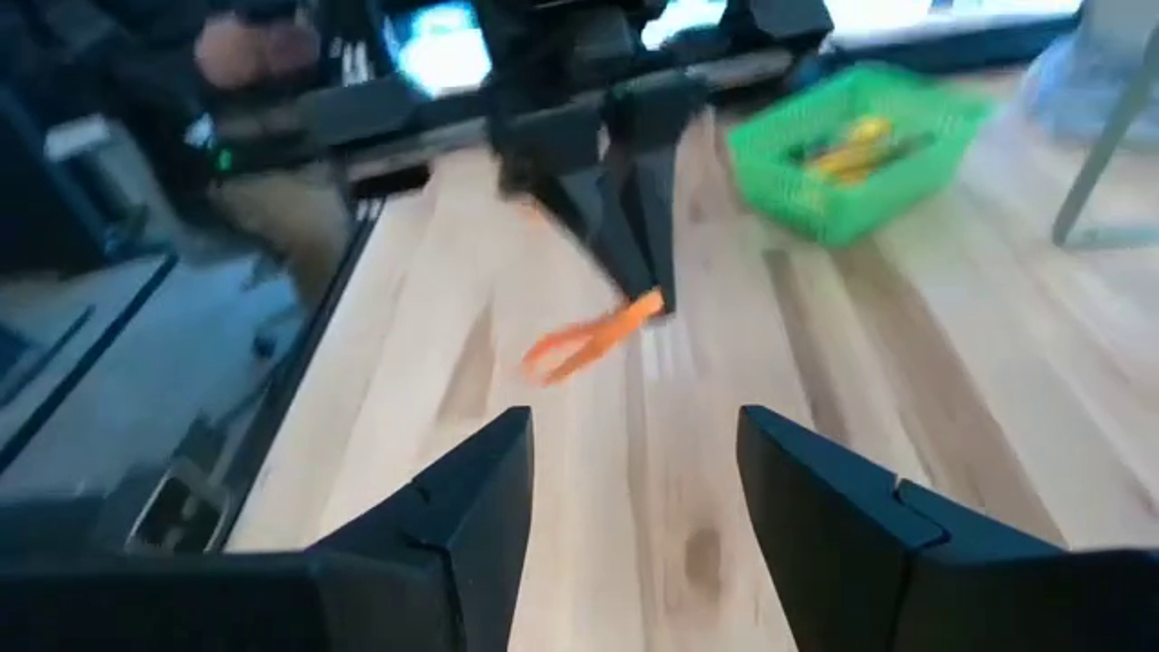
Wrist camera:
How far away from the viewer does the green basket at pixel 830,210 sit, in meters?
0.381 m or so.
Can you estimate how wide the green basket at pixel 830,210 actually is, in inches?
That'd be about 6.3 in.
